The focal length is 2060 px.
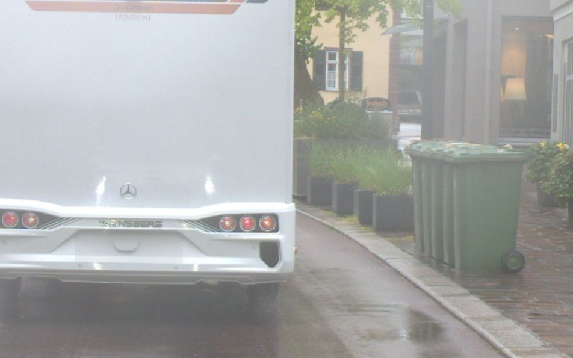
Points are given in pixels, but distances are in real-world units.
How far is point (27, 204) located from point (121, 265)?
735 mm

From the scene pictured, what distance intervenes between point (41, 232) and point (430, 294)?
161 inches

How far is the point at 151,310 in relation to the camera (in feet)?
44.4

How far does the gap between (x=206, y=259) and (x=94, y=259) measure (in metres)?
0.74

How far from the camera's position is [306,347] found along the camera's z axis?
531 inches

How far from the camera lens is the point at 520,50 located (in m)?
47.8

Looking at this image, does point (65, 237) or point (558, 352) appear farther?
point (65, 237)

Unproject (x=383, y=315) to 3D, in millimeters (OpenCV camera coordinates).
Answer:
(689, 969, 14829)

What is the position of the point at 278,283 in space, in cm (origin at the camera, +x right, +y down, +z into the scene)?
(-5, 69, 1363)

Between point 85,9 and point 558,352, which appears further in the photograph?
point 85,9

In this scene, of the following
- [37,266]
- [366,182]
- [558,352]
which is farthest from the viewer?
[366,182]

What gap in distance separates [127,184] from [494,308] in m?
2.97

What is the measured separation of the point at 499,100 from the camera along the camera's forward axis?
38.4 meters

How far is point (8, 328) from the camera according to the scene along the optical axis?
13.4 meters

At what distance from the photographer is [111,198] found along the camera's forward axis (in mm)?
13582

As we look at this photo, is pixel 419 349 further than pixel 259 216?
No

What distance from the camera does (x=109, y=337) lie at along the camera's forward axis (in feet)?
44.3

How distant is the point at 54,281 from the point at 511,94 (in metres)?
25.6

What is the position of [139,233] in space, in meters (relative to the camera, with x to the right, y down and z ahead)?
(-0.96, 0.36, 13.54)

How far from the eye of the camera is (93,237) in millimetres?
13533

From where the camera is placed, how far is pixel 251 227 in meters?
13.6

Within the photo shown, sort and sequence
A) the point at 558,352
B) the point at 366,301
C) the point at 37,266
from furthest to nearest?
the point at 366,301
the point at 37,266
the point at 558,352

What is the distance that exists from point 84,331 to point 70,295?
248 mm
